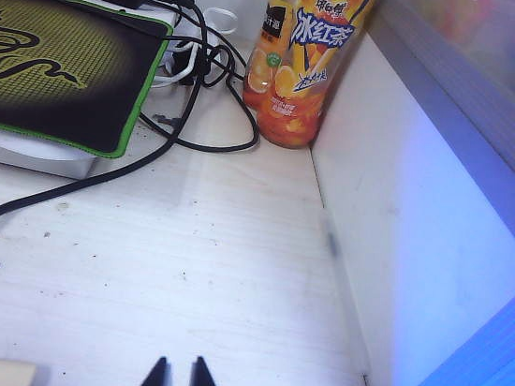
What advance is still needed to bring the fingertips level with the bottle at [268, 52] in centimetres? Roughly 40.7 centimetres.
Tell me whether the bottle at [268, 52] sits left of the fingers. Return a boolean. False
